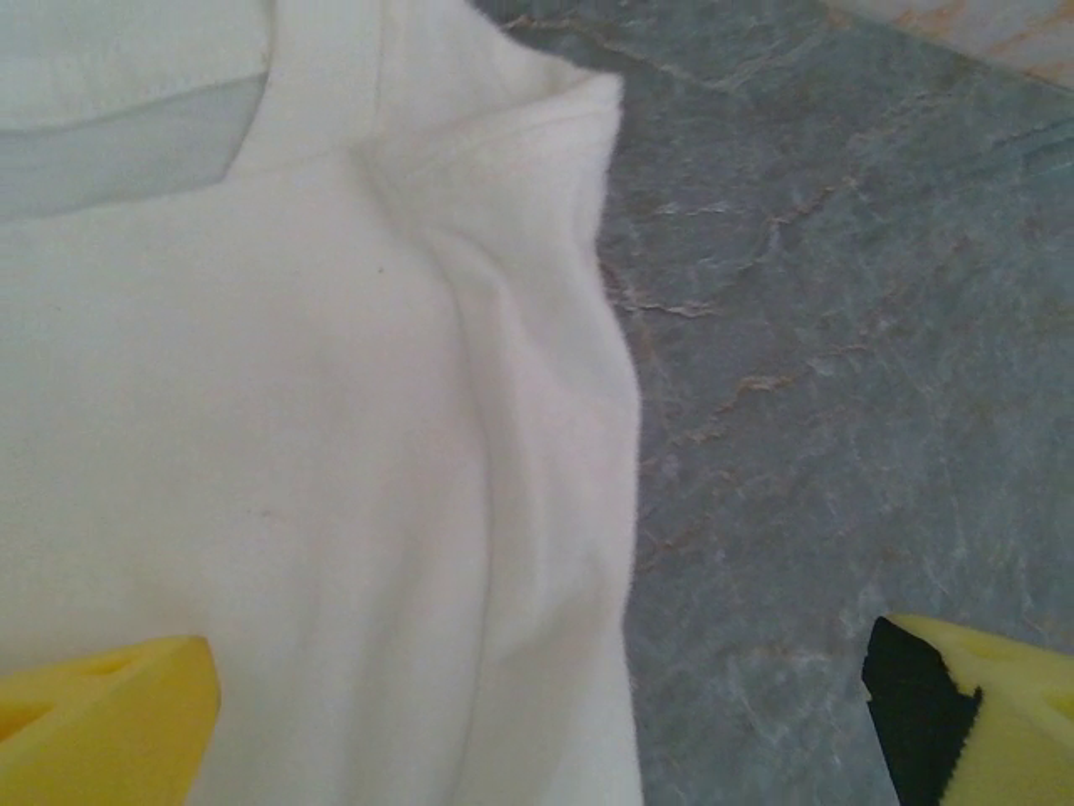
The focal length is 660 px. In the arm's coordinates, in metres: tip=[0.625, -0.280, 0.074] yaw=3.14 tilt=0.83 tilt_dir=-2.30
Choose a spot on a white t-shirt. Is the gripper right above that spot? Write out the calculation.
White t-shirt: at (319, 390)
Going straight down, the gripper lands at: (400, 605)
Offset right in the picture ≈ -0.018 m
Offset up in the picture ≈ 0.042 m
Picture right, in the arm's axes = (cos(yaw), sin(yaw)) = (cos(3.14), sin(3.14)) = (-1.000, 0.002)
Picture up, in the arm's axes = (-sin(yaw), cos(yaw)) = (-0.002, -1.000)
Move = offset right * picture right + offset up * picture up = -0.018 * (-1.000, 0.002) + 0.042 * (-0.002, -1.000) = (0.018, -0.042) m
New position = tip + move = (0.625, -0.280) + (0.018, -0.042) = (0.643, -0.322) m
Distance to move = sqrt(0.018^2 + (-0.042)^2) = 0.046 m
Lined up (within 0.02 m)? 0.046 >= 0.02, so no
